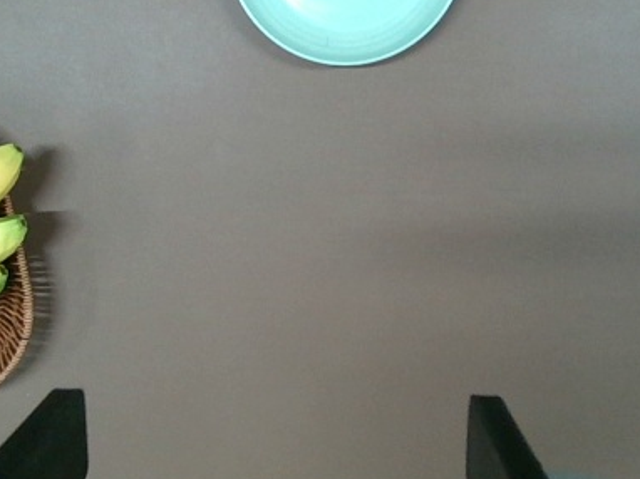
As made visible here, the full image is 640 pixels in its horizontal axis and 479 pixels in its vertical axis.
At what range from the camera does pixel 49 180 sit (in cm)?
58.4

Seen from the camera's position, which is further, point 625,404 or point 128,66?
point 625,404

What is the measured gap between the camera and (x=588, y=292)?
1.990 ft

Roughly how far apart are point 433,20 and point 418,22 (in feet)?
0.042

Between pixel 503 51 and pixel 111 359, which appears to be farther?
pixel 111 359

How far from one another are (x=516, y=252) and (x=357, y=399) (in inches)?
8.05

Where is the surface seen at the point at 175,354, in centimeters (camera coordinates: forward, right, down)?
(62.3, -13.7, 10.7)

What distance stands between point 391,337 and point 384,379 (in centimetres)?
4.2

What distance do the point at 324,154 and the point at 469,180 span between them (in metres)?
0.133

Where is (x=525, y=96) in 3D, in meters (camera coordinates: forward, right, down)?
(0.564, 0.181, -0.127)

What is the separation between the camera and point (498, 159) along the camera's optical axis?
0.577 metres

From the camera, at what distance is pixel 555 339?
0.617 metres

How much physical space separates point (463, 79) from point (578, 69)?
4.01 inches

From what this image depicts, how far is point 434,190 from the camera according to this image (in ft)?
1.915

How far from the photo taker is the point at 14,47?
55.5cm

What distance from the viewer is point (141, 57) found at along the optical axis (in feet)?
1.827

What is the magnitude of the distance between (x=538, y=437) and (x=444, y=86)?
1.146 feet

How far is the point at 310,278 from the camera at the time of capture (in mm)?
604

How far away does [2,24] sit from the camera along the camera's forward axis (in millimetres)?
551

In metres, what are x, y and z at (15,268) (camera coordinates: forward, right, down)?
(0.582, -0.272, 0.026)

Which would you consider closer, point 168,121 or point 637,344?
point 168,121
